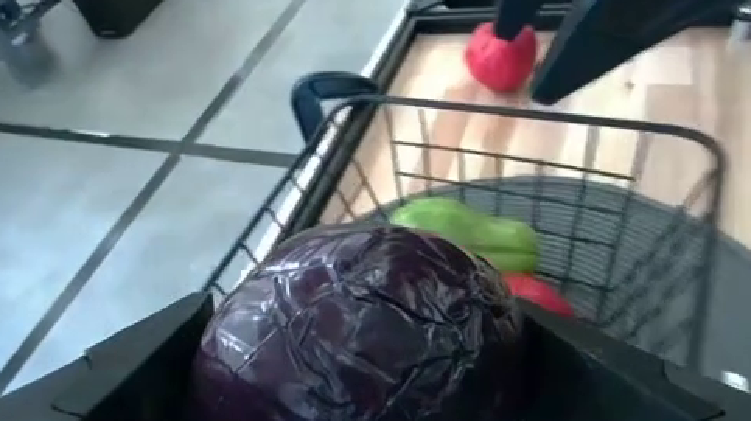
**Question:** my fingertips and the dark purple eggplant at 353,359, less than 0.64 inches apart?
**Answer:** No

